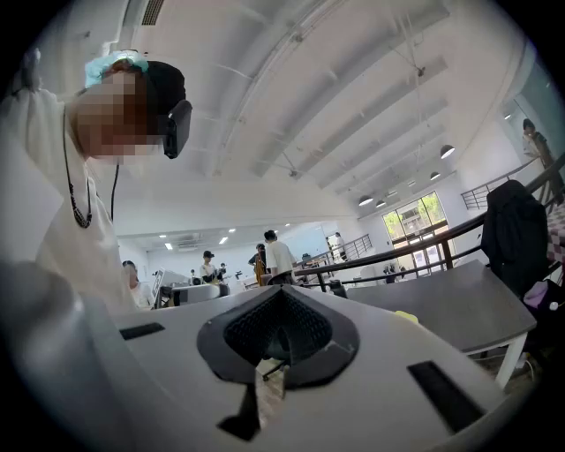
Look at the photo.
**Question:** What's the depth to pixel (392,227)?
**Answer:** 3849 mm

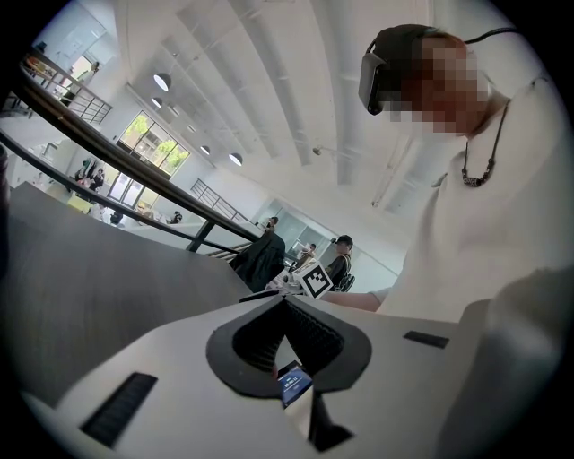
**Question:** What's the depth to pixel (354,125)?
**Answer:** 1737 mm

